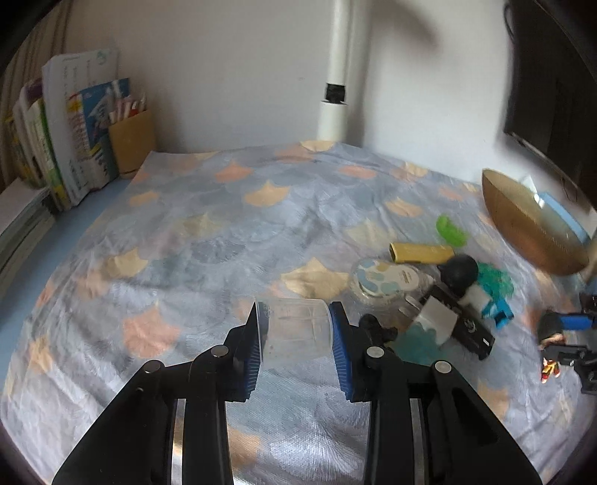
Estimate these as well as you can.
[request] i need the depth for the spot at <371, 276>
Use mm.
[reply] About 170 mm.
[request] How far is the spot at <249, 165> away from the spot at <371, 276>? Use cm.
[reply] About 25.1 cm.
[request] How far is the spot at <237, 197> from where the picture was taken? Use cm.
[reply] About 27.6 cm.
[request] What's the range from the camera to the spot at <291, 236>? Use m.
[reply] About 0.224 m.
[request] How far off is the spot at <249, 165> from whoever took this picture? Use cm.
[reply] About 32.8 cm.
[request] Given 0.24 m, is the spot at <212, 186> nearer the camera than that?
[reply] Nope.
